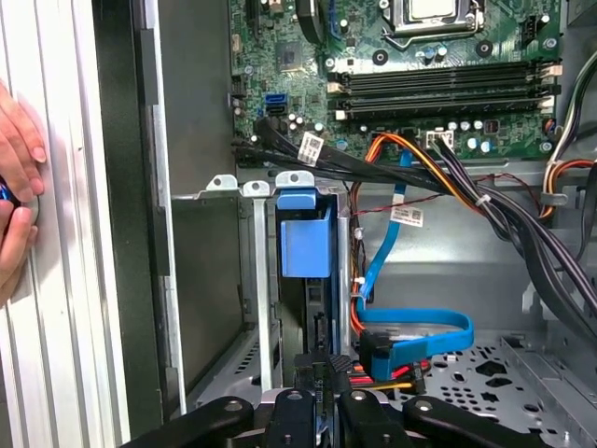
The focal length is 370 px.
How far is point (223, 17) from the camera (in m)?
0.291
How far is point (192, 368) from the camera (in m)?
0.215
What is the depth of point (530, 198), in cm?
28.5
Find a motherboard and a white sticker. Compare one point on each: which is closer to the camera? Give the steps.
Motherboard: at (463, 72), depth ≈ 27.0 cm
White sticker: at (312, 145), depth ≈ 23.0 cm
Compare the depths: 23.0 < 27.0
Closer to the camera: white sticker
